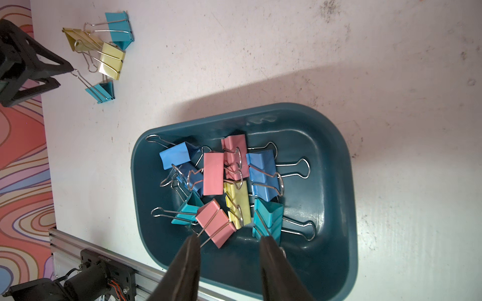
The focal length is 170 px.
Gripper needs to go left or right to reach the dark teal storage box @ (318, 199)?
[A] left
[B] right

[B]

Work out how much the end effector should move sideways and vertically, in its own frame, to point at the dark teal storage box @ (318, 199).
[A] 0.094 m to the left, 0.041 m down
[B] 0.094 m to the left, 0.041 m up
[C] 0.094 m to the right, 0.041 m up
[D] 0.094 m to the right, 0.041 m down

[D]

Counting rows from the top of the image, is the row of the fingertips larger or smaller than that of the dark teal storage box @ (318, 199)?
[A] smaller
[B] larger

[B]

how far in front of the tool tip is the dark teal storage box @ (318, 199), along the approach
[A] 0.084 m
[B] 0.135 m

[A]

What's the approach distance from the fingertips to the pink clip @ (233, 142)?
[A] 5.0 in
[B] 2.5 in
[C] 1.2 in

[A]

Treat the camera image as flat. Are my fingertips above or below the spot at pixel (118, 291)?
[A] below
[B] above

[B]

